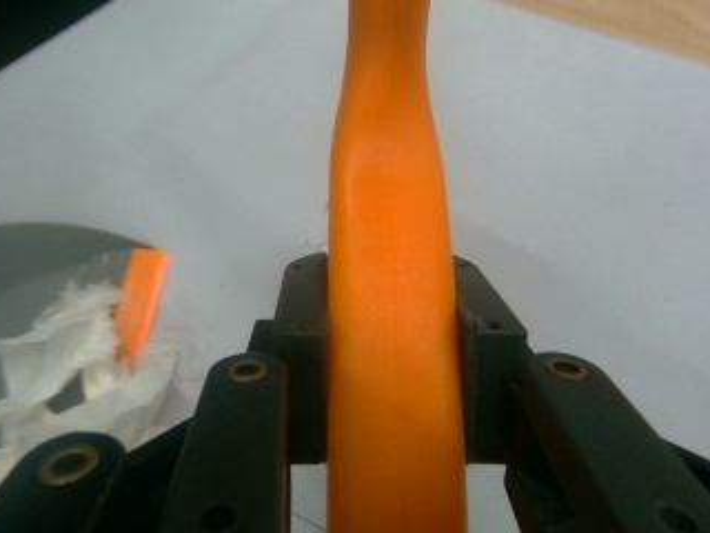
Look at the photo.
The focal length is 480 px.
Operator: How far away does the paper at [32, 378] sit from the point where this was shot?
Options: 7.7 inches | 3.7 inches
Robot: 7.7 inches
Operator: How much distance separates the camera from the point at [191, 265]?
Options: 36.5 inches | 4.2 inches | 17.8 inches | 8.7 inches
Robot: 8.7 inches
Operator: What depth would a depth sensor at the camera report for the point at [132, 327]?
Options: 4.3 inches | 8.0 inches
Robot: 8.0 inches
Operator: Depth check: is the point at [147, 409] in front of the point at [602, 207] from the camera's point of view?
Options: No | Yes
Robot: Yes
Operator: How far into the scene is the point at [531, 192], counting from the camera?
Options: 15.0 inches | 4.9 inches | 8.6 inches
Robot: 8.6 inches
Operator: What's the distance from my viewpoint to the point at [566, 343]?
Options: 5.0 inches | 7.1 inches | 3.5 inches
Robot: 7.1 inches
